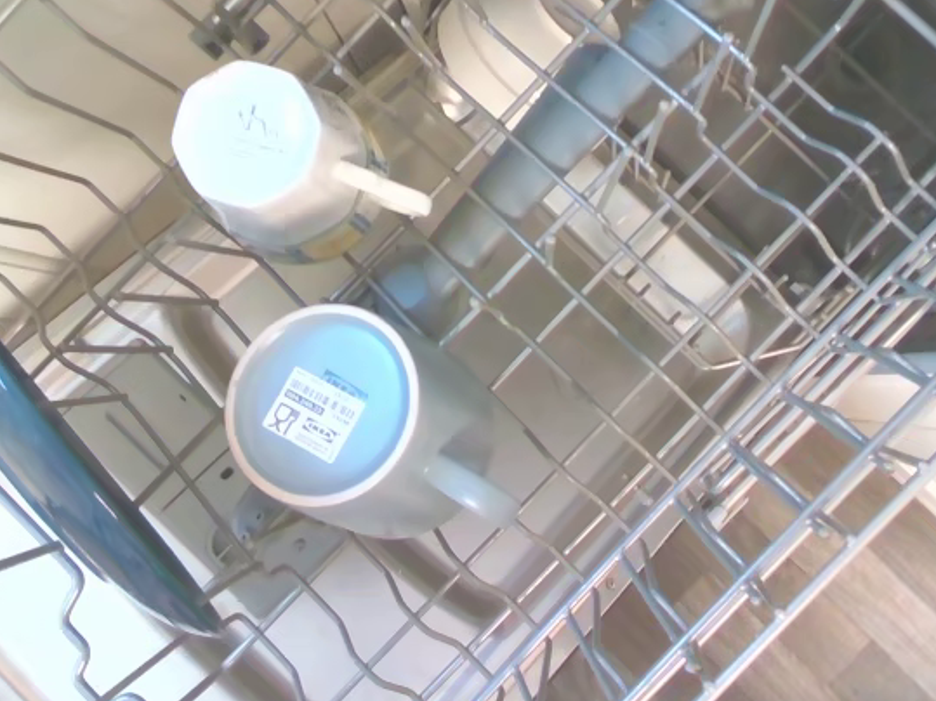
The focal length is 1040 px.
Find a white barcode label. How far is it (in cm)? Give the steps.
Pixel: (316, 410)
Edge pixels: (281, 390), (352, 431)
Span in pixels = √((352 - 281)² + (431 - 390)²) = 82 px
Real span ≈ 3.2 cm
Distance = focal length · real span / span in pixels = 1040 · 3.2 / 82 = 40.6 cm
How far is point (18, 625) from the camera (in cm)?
68.4
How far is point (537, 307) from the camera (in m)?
0.816
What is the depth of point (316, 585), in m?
0.719
